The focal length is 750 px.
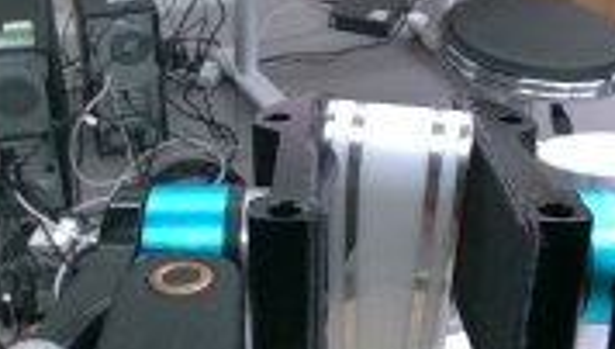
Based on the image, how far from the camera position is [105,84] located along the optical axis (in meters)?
1.53

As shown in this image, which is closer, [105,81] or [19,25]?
[19,25]

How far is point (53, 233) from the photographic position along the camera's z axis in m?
1.40

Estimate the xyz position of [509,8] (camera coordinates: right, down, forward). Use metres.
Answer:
(0.355, -0.292, 1.300)

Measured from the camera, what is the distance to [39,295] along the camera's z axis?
131.5 cm

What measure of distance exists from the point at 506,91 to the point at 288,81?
91.8 cm

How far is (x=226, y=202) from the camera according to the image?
0.09 m

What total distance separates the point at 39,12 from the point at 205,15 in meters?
0.85

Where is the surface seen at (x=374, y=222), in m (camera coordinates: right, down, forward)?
(0.009, 0.007, 0.104)

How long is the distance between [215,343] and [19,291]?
53.38 inches

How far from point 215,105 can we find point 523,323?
1801 mm

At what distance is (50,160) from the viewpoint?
1440 mm

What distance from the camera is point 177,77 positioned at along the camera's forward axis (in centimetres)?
190.9

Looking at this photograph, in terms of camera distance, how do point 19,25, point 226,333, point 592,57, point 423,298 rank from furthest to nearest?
point 19,25
point 592,57
point 423,298
point 226,333

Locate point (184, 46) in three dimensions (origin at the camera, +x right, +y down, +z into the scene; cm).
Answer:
(-33.2, -34.8, 201.8)

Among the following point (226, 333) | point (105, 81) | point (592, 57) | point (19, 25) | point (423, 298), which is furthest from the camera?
point (105, 81)

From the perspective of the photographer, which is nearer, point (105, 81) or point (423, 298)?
point (423, 298)

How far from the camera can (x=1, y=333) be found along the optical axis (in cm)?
125.9

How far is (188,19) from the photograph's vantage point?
222.2 centimetres

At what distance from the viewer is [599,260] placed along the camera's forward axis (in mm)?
79

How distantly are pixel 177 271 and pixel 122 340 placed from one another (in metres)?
0.01

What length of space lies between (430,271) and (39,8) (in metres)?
1.48

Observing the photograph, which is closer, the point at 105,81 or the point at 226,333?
the point at 226,333
